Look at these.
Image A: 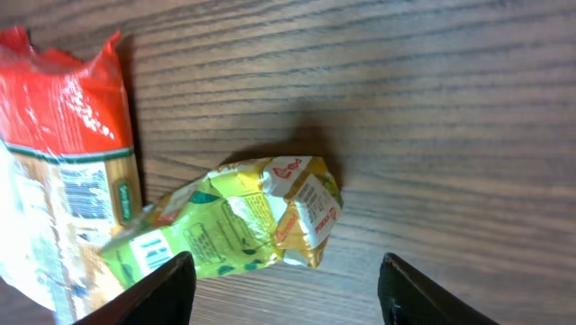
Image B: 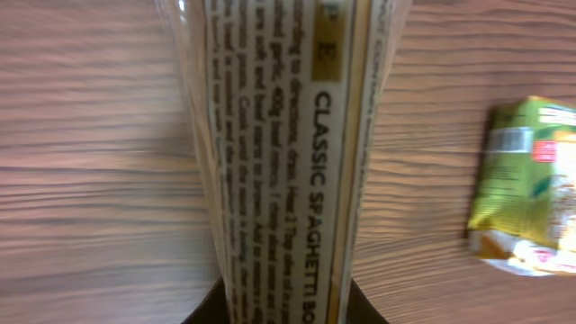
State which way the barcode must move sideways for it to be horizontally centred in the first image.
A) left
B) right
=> B) right
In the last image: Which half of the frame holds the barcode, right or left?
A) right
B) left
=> A) right
